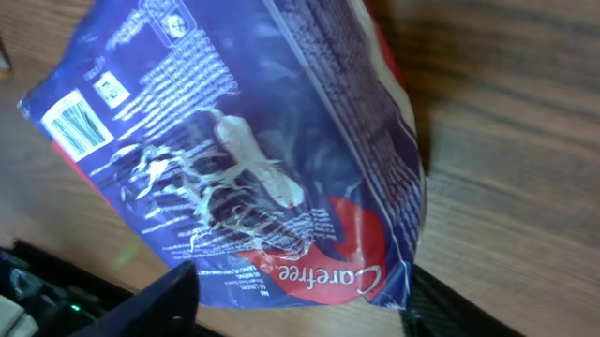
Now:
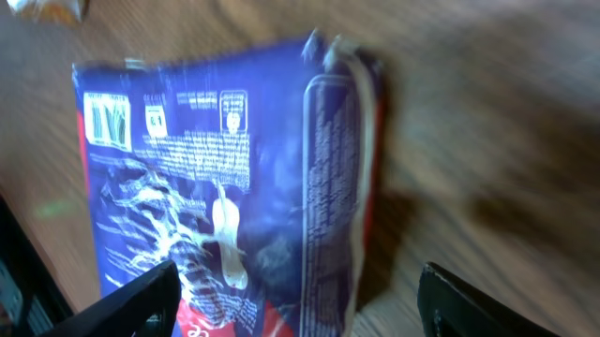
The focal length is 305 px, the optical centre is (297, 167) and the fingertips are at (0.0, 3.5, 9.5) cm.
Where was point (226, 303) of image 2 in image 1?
[297, 228]
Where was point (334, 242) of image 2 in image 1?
[363, 91]
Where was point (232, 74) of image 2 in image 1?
out of view
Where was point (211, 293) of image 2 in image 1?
[276, 227]
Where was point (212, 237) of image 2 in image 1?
[238, 166]
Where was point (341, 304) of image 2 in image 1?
[406, 158]
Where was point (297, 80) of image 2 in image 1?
out of view
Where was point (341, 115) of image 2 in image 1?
out of view
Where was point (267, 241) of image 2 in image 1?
[288, 130]
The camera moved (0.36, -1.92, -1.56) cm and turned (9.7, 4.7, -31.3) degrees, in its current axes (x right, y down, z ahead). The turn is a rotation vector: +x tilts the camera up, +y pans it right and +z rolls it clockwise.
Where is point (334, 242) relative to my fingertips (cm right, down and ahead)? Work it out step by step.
In image 1: (363, 91)
Lens distortion: small
Corrected for the turn = (363, 91) rotated by (-9.7, -4.7, 31.3) degrees = (353, 179)
Shift in y = 179 - 242 = -63 px
Pixels from centre = 179 - 167 = 12 px
Depth = (focal length × move down - pixels from centre × move ahead) / shift = (305 × (-1.92) - 12 × (-1.56)) / (-63) = (-585.6 - (-18.72)) / (-63) = -566.88 / (-63) = 9.0 cm
Right of the camera = (x - centre x) × depth / focal length = (334 - 297) × 9.0 / 305 = 1.1 cm
Down from the camera = (y - centre y) × depth / focal length = (242 - 167) × 9.0 / 305 = 2.2 cm
Offset = (right, down, depth) - fingertips = (1.1, 2.2, 9.0) - (0.0, 3.5, 9.5) = (1.1, -1.3, -0.5) cm
If I closed now, would that point be between the fingertips? maybe
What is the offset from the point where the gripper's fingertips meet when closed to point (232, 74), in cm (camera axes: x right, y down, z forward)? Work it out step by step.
In image 1: out of view, so can't triangulate
Depth by eye ≈ 8.7 cm
Right of the camera = (x - centre x) × depth / focal length = (232 - 297) × 8.7 / 305 = -1.9 cm
Down from the camera = (y - centre y) × depth / focal length = (74 - 167) × 8.7 / 305 = -2.7 cm
Offset = (right, down, depth) - fingertips = (-1.9, -2.7, 8.7) - (0.0, 3.5, 9.5) = (-1.9, -6.2, -0.8) cm
If I closed now, would that point be between the fingertips? no
